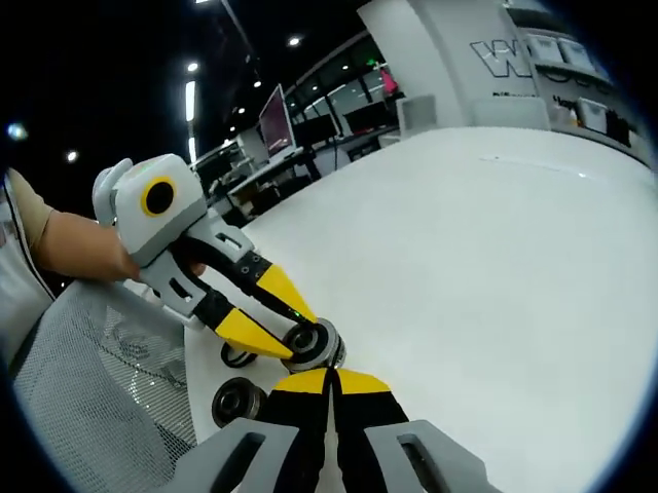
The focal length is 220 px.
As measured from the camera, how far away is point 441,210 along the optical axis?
230 millimetres

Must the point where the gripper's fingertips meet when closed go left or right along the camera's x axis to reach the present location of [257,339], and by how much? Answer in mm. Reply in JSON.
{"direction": "left", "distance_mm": 48}

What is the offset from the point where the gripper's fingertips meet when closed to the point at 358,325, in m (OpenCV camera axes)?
(0.015, -0.015, 0.026)

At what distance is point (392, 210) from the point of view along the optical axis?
0.907ft

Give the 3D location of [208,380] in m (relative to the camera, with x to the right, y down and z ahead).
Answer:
(-0.114, 0.111, 0.155)

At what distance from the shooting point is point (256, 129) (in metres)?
3.878

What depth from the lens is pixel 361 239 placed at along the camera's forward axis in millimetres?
246

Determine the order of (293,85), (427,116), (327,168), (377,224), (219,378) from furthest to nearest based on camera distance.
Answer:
(293,85), (327,168), (427,116), (377,224), (219,378)

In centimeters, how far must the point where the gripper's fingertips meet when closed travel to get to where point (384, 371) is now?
2.9

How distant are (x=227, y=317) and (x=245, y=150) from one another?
4742 mm

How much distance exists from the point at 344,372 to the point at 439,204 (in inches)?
9.07

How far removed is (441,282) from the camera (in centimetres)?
14.9

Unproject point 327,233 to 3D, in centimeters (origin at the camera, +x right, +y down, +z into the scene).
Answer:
(-0.6, -3.6, 29.3)

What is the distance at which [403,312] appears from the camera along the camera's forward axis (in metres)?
0.143

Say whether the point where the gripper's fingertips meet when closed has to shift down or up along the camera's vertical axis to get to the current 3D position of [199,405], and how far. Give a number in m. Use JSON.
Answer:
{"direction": "down", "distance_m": 0.065}

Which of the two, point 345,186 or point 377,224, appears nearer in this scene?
point 377,224

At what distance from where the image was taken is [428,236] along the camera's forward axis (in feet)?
0.657

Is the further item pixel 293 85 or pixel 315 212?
pixel 293 85

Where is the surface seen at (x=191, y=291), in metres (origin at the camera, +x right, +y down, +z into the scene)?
(-0.095, 0.021, 0.125)

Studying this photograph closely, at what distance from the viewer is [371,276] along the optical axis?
7.38 inches

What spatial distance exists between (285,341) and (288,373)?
0.026 meters

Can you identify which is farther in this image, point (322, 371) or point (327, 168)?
point (327, 168)

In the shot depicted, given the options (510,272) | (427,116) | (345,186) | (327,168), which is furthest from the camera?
(327,168)

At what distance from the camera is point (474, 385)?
0.267 feet

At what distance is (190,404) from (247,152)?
4.736 m

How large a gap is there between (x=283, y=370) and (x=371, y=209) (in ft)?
0.801

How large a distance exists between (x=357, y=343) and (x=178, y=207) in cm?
16.1
